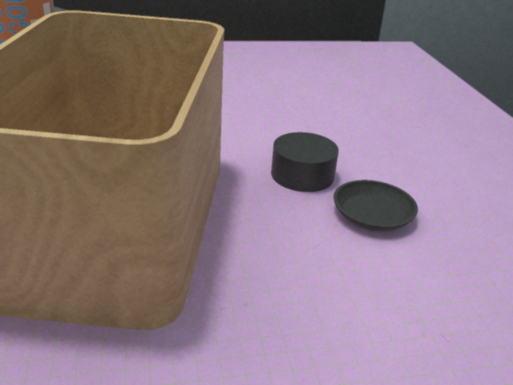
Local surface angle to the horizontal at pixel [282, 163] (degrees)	90 degrees
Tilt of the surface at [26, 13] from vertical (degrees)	0 degrees
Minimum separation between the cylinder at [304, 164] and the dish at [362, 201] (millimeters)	15 mm
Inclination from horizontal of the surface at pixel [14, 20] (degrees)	90 degrees
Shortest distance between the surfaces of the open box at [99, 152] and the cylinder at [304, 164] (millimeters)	43 mm
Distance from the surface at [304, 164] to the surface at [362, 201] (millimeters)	55 mm
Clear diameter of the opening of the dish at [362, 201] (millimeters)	59 mm
